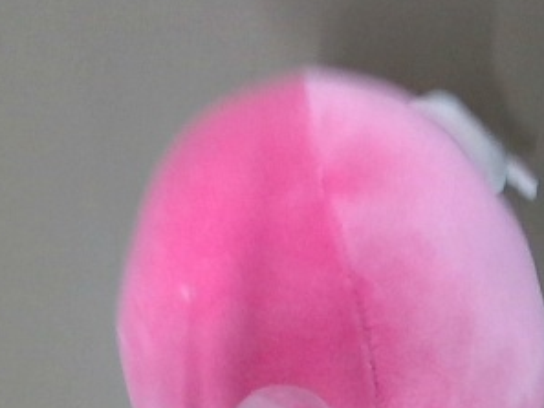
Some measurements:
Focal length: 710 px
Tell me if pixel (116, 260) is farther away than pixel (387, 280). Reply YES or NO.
YES.
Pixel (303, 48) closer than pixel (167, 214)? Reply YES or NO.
NO.
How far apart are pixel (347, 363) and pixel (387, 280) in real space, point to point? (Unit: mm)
20
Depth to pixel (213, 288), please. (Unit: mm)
149
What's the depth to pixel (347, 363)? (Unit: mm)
148
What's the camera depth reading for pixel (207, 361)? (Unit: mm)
147
